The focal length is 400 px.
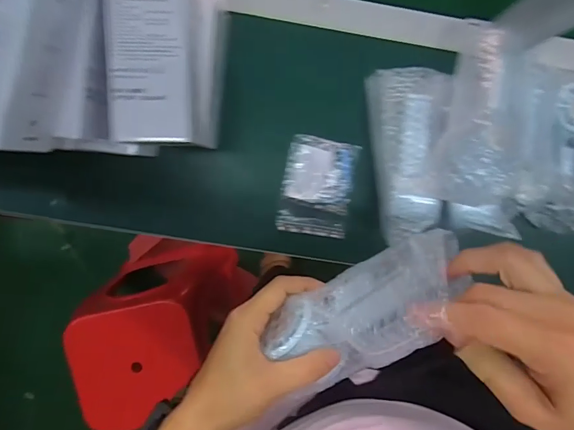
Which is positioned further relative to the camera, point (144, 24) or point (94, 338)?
point (94, 338)

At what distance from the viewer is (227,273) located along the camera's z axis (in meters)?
1.074

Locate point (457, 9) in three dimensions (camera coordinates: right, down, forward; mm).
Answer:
(237, -285, 545)

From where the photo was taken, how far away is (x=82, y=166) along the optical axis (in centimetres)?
53.4

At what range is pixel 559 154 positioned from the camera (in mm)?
474

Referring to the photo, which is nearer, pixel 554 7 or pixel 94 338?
pixel 554 7

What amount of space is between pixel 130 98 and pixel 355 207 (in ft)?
0.953

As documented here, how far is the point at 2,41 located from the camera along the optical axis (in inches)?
12.32

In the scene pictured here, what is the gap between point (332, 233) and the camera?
0.541m

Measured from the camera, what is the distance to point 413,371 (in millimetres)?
402

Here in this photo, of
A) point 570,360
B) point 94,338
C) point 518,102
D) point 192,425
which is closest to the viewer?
point 570,360

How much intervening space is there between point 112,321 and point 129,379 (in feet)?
0.442

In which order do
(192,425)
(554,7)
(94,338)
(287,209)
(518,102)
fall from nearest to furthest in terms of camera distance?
1. (192,425)
2. (554,7)
3. (518,102)
4. (287,209)
5. (94,338)

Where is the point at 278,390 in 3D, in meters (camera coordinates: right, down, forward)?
(-0.006, 0.131, 0.303)

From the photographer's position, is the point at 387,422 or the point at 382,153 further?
the point at 382,153

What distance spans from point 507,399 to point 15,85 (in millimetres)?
402

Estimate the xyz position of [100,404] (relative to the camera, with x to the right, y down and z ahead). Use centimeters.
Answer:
(-38.4, 39.5, 86.6)

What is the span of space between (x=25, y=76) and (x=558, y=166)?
0.555 m

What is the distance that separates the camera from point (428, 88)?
47.8cm

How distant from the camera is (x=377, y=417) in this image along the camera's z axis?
0.313 m

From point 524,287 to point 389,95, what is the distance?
0.291m

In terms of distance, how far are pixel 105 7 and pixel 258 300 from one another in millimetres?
298

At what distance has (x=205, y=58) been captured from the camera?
0.449 meters
